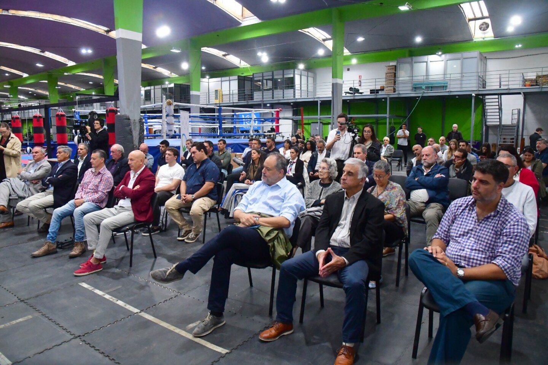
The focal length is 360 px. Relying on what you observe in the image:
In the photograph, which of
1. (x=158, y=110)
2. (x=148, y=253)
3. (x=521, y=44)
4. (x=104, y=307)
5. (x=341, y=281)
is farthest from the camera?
(x=158, y=110)

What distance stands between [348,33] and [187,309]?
46.8 ft

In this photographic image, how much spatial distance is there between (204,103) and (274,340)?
19.0 meters

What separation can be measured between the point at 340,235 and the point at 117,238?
10.7 ft

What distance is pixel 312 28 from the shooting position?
1514 cm

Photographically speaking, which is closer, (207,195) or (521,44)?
(207,195)

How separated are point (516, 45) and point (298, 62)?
9409mm

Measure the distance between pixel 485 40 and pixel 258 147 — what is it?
1312cm

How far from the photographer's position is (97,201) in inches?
156

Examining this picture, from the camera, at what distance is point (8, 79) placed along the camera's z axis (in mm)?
24766

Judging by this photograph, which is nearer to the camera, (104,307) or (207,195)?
(104,307)

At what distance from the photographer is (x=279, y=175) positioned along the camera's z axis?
2.88 meters

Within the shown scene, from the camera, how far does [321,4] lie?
462 inches

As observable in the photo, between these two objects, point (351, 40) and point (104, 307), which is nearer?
point (104, 307)

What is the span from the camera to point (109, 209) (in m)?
3.81

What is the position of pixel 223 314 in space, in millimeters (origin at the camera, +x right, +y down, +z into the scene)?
(-372, 963, 2609)

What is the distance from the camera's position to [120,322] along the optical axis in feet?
8.50

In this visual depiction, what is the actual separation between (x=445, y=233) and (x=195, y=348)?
1742 mm

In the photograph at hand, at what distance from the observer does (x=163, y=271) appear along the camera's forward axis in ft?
8.46

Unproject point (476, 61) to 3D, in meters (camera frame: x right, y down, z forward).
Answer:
(7.91, -4.71, 13.92)

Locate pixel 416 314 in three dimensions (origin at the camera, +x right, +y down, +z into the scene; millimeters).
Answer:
(1056, 979, 2643)

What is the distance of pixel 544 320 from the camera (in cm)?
251

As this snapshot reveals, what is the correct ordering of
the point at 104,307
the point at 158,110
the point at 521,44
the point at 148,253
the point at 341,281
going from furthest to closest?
the point at 158,110
the point at 521,44
the point at 148,253
the point at 104,307
the point at 341,281
